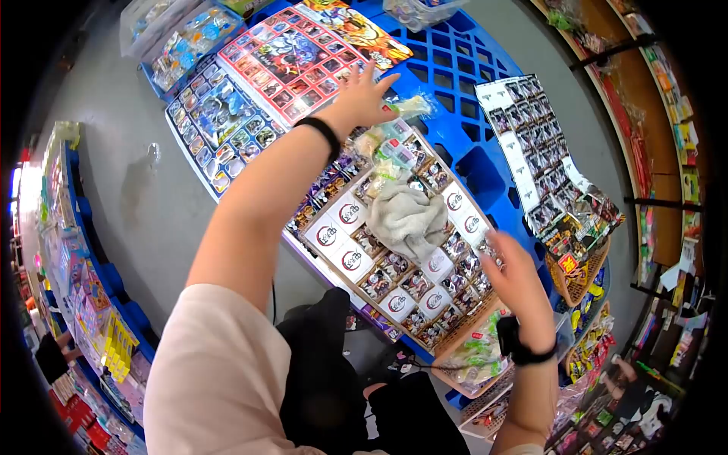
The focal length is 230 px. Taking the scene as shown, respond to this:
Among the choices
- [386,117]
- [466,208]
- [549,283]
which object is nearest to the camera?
[386,117]

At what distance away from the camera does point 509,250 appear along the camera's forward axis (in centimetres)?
25.9

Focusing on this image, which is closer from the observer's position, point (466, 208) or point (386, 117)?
point (386, 117)

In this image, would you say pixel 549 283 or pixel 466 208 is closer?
pixel 466 208

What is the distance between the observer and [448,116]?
46.0 cm

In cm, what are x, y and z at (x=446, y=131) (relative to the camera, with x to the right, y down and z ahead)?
(18.3, -23.4, 46.6)

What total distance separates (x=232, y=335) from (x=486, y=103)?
0.649 meters

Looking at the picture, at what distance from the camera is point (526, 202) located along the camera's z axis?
1.663ft

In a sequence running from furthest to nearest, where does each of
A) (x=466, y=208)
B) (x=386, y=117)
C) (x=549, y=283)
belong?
(x=549, y=283) → (x=466, y=208) → (x=386, y=117)

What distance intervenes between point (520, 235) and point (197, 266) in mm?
651

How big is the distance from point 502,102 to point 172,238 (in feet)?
3.289

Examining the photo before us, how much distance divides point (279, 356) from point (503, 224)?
1.828 feet

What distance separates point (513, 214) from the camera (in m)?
0.511

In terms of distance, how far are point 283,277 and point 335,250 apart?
0.219 metres

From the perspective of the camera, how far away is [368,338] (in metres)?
0.669

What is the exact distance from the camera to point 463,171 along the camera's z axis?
0.596m

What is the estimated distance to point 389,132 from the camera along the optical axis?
426mm

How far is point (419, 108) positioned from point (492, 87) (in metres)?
0.249

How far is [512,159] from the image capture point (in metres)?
0.485

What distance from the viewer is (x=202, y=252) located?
17.1 cm

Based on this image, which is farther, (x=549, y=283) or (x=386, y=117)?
(x=549, y=283)

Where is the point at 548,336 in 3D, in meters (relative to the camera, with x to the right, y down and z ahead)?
(0.235, 0.130, 0.208)

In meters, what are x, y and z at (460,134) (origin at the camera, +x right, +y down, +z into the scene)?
(0.218, -0.231, 0.466)
